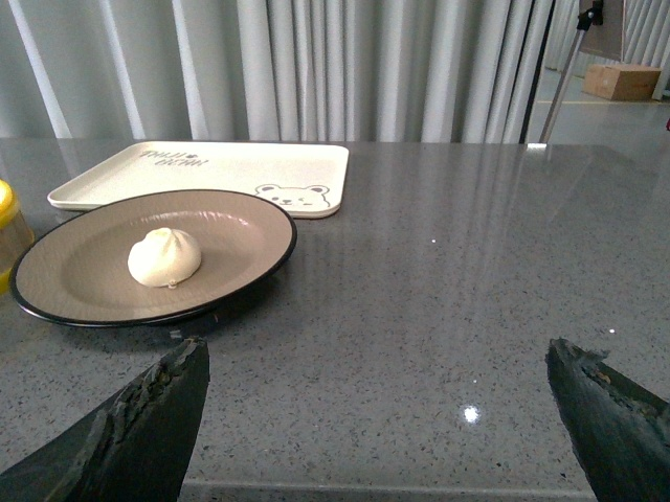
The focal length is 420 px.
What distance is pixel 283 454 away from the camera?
237 millimetres

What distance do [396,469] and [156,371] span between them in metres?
0.188

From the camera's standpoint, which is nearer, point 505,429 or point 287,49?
point 505,429

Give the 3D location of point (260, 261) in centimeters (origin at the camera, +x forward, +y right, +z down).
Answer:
(34.6, -6.2, 0.5)

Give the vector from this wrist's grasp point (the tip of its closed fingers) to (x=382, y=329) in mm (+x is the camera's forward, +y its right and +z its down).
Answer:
(231, 30, 36)

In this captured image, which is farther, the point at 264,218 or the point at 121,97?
the point at 121,97

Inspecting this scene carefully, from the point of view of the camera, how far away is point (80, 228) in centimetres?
38.0

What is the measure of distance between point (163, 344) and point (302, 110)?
1.887ft

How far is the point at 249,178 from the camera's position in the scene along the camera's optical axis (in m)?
0.624

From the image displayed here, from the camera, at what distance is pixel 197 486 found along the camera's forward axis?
0.221m

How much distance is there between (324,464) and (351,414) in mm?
38

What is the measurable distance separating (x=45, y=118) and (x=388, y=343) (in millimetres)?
871

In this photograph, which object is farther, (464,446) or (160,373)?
(464,446)

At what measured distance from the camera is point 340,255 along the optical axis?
0.434 metres

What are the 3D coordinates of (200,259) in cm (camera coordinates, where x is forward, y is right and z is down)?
(36.6, -11.9, 0.3)

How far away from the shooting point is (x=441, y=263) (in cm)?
42.1

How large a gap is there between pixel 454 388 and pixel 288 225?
7.90 inches

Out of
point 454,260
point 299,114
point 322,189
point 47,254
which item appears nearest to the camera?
point 47,254

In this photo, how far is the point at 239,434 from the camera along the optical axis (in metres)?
0.248

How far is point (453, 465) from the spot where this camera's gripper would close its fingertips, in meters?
0.170

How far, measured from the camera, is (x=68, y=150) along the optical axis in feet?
2.466

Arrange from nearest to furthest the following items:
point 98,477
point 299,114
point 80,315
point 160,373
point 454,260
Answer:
1. point 98,477
2. point 160,373
3. point 80,315
4. point 454,260
5. point 299,114

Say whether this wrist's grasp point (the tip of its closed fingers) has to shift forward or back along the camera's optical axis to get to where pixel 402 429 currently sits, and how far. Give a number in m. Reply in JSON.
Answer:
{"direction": "forward", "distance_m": 0.150}

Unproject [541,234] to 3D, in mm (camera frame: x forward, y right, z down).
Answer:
(471, 234, -24)

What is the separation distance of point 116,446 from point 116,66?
0.863 meters

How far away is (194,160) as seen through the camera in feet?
2.259

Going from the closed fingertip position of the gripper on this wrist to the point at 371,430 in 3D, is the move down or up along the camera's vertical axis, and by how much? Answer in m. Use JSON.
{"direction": "down", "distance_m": 0.083}
